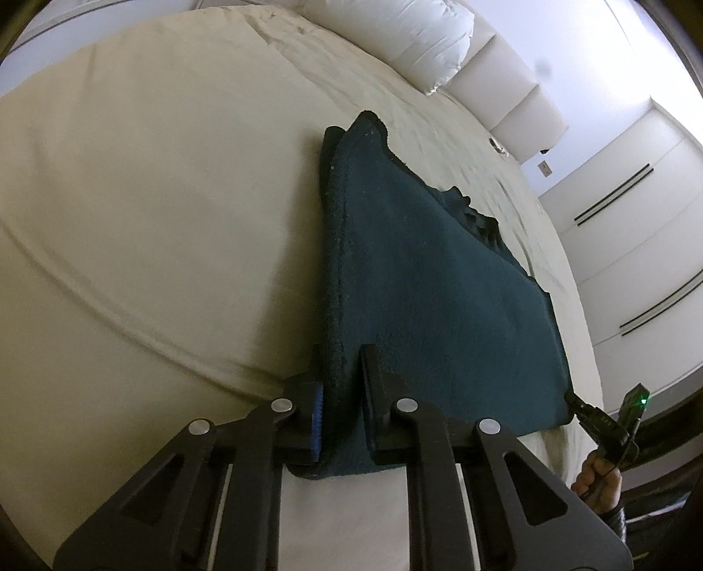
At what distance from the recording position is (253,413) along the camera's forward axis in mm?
69

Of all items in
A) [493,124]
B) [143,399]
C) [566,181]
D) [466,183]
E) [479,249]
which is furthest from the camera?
[566,181]

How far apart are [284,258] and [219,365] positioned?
0.066m

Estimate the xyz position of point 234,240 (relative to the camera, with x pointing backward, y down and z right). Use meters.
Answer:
(-0.128, -0.022, -0.055)

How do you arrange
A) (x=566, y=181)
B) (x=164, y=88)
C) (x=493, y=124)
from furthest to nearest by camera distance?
1. (x=566, y=181)
2. (x=493, y=124)
3. (x=164, y=88)

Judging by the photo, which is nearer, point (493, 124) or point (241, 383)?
point (241, 383)

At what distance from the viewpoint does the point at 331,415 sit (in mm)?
98

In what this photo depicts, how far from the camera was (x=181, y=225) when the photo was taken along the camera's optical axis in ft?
0.370

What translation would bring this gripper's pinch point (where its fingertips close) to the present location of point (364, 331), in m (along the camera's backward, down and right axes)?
(0.000, -0.011, 0.010)

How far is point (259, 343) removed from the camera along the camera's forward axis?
0.111 metres

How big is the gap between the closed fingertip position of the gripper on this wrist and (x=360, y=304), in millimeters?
27

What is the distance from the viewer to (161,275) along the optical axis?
98 mm

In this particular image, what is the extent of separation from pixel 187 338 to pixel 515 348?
0.291m

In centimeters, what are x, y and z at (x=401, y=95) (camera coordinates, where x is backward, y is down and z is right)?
(-54.8, -46.7, 14.3)

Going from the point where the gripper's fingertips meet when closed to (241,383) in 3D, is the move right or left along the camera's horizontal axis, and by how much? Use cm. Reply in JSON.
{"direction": "left", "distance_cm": 4.1}

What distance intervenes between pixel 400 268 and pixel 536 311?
0.973 ft

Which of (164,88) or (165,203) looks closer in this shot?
(165,203)

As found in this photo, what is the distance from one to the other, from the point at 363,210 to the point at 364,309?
2.78 inches

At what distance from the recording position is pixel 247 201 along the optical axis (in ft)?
0.470

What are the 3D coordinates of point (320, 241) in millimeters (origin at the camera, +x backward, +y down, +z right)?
(-161, -25, -14)

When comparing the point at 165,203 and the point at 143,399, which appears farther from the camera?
the point at 165,203

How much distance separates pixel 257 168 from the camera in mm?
159

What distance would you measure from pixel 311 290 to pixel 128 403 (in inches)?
4.07

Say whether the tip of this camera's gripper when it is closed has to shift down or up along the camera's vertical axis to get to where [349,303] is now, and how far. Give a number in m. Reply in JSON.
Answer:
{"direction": "up", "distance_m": 0.025}

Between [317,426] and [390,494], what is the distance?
0.084 metres

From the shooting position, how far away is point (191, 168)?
0.129 meters

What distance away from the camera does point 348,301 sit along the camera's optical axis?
0.133m
